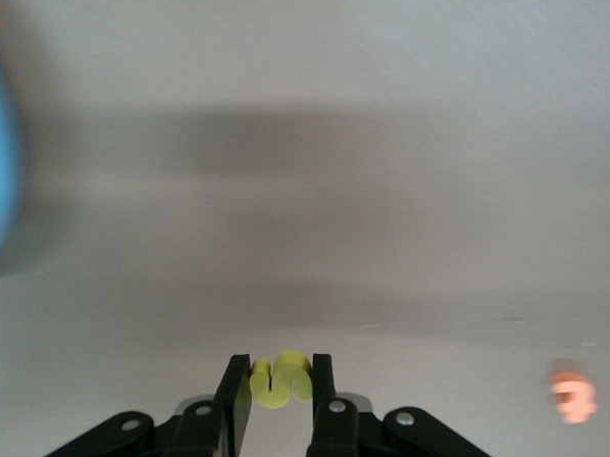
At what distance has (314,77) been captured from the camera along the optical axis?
0.177 m

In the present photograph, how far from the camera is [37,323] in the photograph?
0.257 meters

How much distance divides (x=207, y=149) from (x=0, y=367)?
0.231 metres

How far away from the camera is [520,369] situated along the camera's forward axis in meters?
0.221

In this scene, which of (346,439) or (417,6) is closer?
(346,439)

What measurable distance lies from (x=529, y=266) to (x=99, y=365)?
0.270 m

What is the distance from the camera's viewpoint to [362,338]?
227 millimetres

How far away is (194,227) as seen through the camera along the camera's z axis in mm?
215

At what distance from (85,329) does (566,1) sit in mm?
306

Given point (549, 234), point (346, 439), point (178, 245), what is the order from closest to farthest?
point (346, 439) → point (549, 234) → point (178, 245)

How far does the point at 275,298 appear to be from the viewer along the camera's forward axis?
22.5cm

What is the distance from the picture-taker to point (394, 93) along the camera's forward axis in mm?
176

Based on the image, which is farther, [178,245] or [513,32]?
[178,245]

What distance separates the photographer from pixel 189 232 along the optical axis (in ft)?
0.709

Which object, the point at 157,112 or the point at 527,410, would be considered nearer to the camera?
the point at 157,112

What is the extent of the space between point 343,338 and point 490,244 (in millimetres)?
95

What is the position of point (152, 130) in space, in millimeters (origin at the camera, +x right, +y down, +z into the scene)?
(-76, -49, 197)

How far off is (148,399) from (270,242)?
153mm

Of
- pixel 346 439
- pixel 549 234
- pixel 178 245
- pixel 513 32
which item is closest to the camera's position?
pixel 346 439

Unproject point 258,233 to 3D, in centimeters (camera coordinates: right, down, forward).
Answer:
(-2.5, 0.2, 21.1)

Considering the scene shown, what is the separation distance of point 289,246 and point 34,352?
200mm

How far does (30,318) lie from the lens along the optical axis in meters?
0.256

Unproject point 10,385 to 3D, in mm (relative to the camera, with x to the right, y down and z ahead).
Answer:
(-212, 113, 283)
